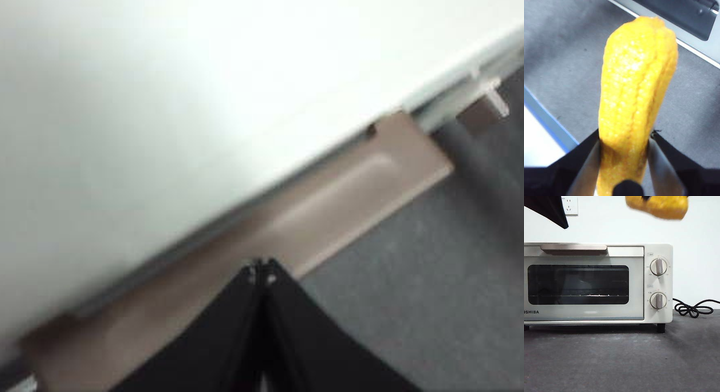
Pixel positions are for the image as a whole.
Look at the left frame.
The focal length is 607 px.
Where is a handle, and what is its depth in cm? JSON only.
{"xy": [358, 203], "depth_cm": 18.5}
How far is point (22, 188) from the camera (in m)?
0.16
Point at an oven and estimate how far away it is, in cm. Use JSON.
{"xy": [158, 35], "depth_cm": 18.0}
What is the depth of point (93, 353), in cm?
16.0
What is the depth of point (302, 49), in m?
0.19
